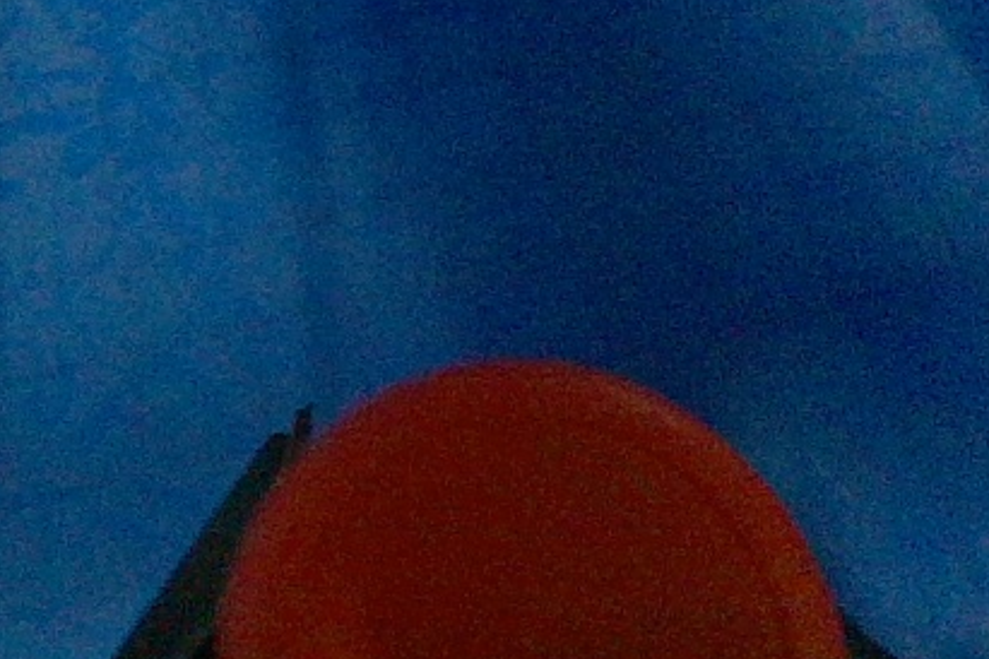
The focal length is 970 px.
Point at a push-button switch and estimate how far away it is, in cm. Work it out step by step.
Position in the image: (537, 604)
Edges: (229, 584), (826, 584)
Size in pixels = 826 − 229 = 597 px
True size ≈ 3.9 cm
Distance from the camera = focal length × true size ÷ size in pixels = 970 × 3.9 ÷ 597 = 6.3 cm
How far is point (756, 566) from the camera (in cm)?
6.1
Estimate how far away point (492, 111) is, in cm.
30.6
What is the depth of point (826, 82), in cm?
29.1
